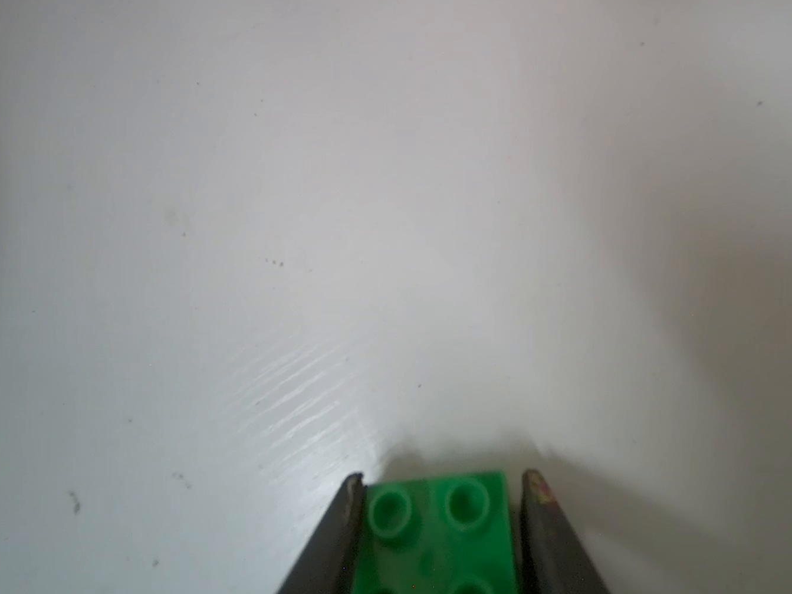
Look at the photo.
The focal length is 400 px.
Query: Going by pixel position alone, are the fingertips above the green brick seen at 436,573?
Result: yes
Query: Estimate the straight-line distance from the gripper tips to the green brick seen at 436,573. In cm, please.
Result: 1.5
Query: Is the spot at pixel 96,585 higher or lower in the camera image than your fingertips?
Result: lower
